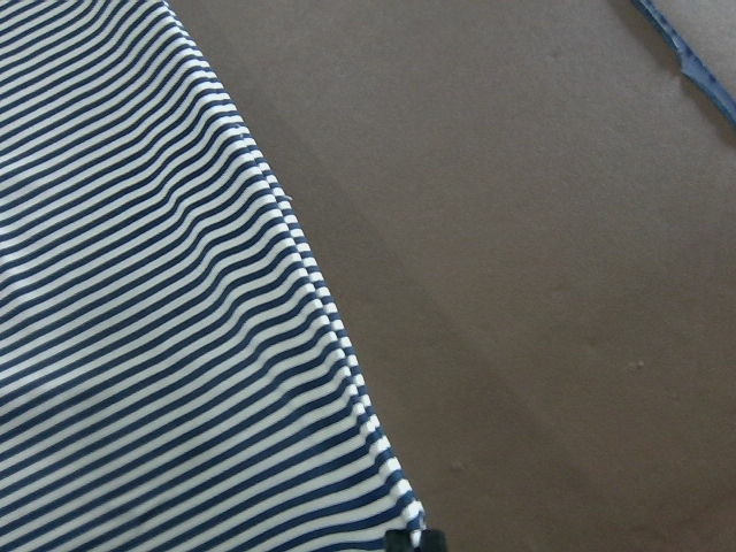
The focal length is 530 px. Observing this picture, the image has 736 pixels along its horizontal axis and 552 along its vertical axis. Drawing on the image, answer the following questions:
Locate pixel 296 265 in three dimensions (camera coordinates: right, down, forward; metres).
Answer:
(-0.025, -0.003, 0.182)

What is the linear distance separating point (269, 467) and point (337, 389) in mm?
33

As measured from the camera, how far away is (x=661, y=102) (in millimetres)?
216

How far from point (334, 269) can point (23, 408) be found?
0.121 metres

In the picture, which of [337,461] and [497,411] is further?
[497,411]

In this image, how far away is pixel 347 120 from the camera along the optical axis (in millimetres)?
224

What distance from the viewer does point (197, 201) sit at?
0.657 ft

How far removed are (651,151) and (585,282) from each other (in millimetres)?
61

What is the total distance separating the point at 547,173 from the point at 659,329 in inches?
2.87

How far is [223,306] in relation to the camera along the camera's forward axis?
18.8cm

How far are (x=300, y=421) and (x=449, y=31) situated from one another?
173mm

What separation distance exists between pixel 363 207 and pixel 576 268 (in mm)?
86

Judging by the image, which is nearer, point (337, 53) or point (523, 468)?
point (523, 468)

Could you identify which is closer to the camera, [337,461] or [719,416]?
[337,461]

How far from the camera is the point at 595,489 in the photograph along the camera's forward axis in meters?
0.187

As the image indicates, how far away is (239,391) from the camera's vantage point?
17.8 centimetres

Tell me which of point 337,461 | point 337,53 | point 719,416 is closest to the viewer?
point 337,461

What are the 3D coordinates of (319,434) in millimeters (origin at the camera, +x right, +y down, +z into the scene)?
(-16, 51, 170)

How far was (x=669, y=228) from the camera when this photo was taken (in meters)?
0.205

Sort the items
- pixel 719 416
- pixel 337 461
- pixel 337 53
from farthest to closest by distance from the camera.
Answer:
1. pixel 337 53
2. pixel 719 416
3. pixel 337 461

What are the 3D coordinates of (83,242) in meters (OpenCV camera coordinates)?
(-0.111, -0.012, 0.206)

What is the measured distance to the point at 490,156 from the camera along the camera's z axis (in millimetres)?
217

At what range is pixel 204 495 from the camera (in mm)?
171
